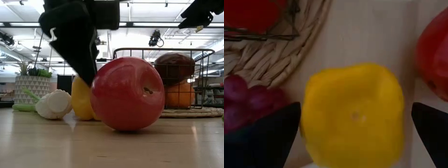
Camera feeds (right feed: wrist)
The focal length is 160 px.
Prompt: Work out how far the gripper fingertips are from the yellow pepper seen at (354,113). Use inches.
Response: 0.4

